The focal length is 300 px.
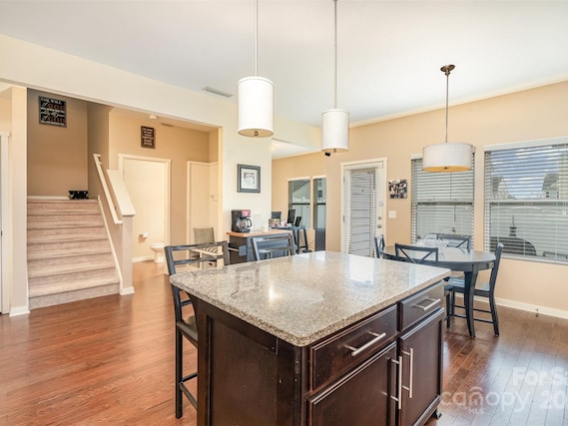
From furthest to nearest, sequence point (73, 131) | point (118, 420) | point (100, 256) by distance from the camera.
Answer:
point (73, 131) → point (100, 256) → point (118, 420)

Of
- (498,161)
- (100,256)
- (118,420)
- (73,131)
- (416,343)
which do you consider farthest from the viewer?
(73,131)

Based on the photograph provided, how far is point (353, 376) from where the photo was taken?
1125mm

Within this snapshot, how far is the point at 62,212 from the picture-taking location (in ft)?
16.3

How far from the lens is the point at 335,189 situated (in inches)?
223

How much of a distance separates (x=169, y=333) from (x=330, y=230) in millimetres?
3559

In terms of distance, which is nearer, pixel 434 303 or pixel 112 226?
pixel 434 303

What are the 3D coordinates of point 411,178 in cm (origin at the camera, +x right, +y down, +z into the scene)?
(198, -54, 458)

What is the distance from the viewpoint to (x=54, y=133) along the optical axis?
5.65m

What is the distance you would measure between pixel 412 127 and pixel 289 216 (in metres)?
3.44

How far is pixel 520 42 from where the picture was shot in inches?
103

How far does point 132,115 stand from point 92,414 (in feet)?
15.4

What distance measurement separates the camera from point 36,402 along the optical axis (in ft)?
6.53

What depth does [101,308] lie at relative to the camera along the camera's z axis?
3695 millimetres

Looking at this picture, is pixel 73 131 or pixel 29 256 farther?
pixel 73 131

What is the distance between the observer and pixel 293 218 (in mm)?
7054

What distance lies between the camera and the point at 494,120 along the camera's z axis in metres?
3.78

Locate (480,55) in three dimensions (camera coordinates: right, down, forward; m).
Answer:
(1.92, -1.54, 2.86)

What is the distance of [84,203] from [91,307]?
241 centimetres

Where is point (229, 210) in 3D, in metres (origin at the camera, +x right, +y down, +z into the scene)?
(-0.80, -0.04, 4.46)

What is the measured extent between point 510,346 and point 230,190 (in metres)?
3.72

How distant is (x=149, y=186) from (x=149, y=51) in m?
4.68

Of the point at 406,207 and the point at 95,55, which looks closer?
the point at 95,55
